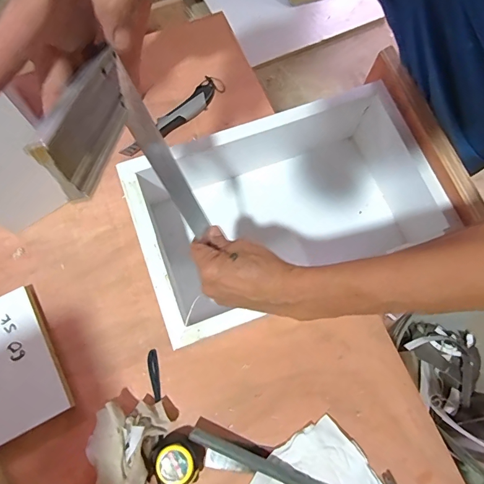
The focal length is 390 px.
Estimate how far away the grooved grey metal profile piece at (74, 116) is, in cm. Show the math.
Opposite edges: (114, 51), (34, 159)
Actual size ≈ 9.0 cm
Apparent size = sqrt((114 - 34)^2 + (159 - 51)^2) = 134 px
Depth = focal length * actual size / apparent size = 390 * 9.0 / 134 = 26.2 cm
